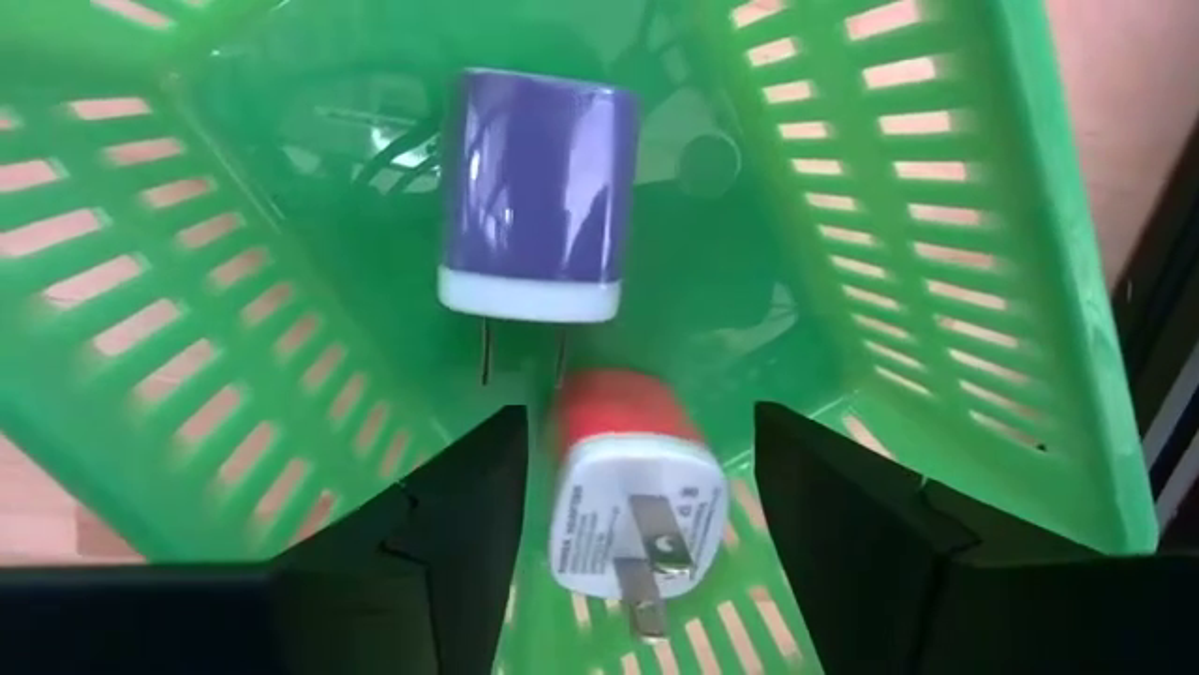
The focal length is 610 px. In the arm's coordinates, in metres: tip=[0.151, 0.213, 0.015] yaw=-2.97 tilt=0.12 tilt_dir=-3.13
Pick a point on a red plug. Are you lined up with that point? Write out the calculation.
Red plug: pixel (628, 497)
Where the gripper would land: (654, 437)
Error right in the picture: about -0.006 m
Error up in the picture: about -0.005 m
Picture right, in the arm's axes = (cos(yaw), sin(yaw)) = (cos(-2.97), sin(-2.97)) = (-0.985, -0.171)
Picture up, in the arm's axes = (-sin(yaw), cos(yaw)) = (0.171, -0.985)
Move = error right * picture right + error up * picture up = -0.006 * (-0.985, -0.171) + (-0.005) * (0.171, -0.985) = (0.005, 0.006) m
Target = tip + move = (0.151, 0.213) + (0.005, 0.006) = (0.156, 0.219) m
Length of the move = sqrt(0.005^2 + 0.006^2) = 0.008 m
Lined up (within 0.02 m)? 0.008 < 0.02, so yes
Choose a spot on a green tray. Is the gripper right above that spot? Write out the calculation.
Green tray: pixel (900, 224)
Where the gripper would land: (654, 437)
Error right in the picture: about 0.040 m
Error up in the picture: about 0.037 m
Picture right, in the arm's axes = (cos(yaw), sin(yaw)) = (cos(-2.97), sin(-2.97)) = (-0.985, -0.171)
Picture up, in the arm's axes = (-sin(yaw), cos(yaw)) = (0.171, -0.985)
Move = error right * picture right + error up * picture up = 0.040 * (-0.985, -0.171) + 0.037 * (0.171, -0.985) = (-0.033, -0.043) m
Target = tip + move = (0.151, 0.213) + (-0.033, -0.043) = (0.118, 0.170) m
Length of the move = sqrt((-0.033)^2 + (-0.043)^2) = 0.054 m
Lined up (within 0.02 m)? 0.054 >= 0.02, so no
